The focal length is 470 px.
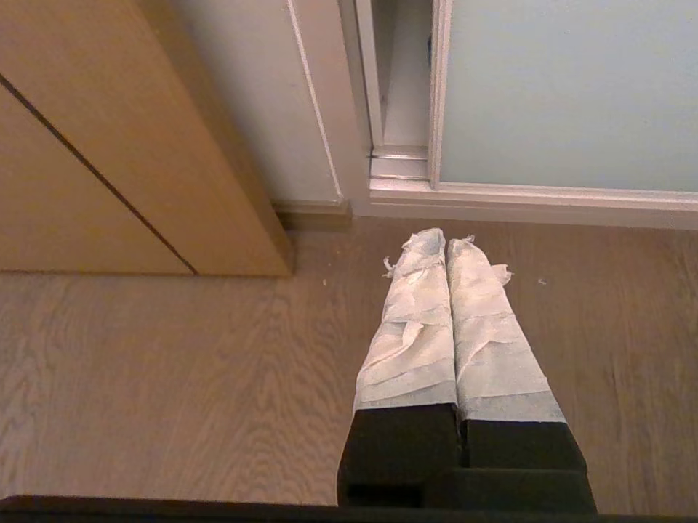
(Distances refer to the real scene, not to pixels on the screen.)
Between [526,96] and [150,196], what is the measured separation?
482 millimetres

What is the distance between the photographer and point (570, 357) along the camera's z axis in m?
0.703

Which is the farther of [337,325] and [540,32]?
[337,325]

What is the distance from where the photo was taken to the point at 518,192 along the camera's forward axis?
768 millimetres

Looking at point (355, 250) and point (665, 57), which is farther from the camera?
point (355, 250)

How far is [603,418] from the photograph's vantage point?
0.660 m

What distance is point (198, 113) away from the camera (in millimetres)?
458

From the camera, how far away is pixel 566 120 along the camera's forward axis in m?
0.612

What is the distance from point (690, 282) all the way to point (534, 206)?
0.942 feet

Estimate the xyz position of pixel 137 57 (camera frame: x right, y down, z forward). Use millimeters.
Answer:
(-171, -167, 404)

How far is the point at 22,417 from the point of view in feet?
2.543

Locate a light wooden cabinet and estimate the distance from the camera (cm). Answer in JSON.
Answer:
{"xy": [75, 145], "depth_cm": 52.0}

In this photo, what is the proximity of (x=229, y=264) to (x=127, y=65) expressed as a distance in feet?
1.283

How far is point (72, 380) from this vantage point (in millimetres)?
789

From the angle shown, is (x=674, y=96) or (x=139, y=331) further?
(x=139, y=331)

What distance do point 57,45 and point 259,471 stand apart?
0.566 metres

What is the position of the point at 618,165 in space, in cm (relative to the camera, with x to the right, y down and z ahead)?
(41.2, -14.8, 68.8)

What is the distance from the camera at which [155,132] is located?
0.488 metres
